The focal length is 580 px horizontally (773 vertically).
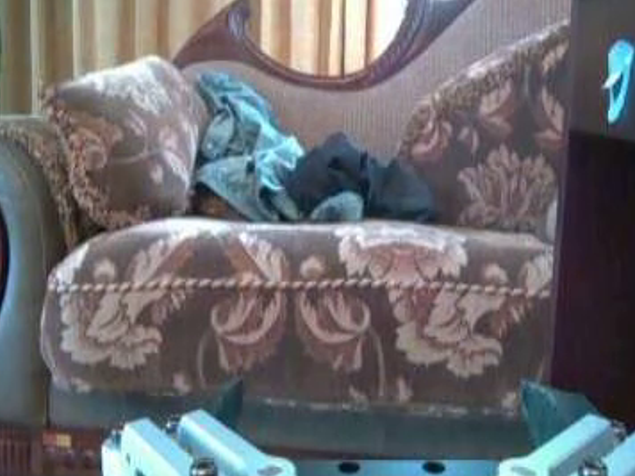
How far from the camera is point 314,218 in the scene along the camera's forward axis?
147.5 cm

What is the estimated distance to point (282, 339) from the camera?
3.377ft

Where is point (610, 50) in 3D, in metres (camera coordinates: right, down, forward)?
(0.284, -0.136, 0.540)

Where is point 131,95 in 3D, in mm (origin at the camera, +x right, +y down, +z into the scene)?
(-414, -240, 1307)

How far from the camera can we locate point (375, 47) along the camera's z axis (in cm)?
242.1

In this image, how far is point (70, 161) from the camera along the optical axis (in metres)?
1.16

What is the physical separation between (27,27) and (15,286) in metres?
1.78

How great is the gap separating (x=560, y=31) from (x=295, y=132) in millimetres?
842

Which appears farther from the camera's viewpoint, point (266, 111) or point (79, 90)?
point (266, 111)

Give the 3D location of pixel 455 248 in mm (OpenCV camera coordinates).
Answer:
(258, 14, 1068)

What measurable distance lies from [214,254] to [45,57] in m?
1.95

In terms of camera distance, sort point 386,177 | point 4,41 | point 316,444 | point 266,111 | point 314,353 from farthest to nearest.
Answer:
point 4,41 > point 266,111 > point 386,177 > point 316,444 > point 314,353

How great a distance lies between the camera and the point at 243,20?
1.97 meters

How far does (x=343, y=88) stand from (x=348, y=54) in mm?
535

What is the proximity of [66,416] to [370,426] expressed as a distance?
0.60 m

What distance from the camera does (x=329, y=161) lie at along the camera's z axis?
1.51m

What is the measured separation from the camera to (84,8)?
253.4 cm

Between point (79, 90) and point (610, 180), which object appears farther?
point (79, 90)

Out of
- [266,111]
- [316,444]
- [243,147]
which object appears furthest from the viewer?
[266,111]

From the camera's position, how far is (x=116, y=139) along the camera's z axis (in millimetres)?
1197

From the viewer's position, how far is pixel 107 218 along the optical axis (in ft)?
3.84

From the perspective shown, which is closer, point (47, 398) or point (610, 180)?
point (610, 180)

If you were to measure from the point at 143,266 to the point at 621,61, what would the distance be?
834mm
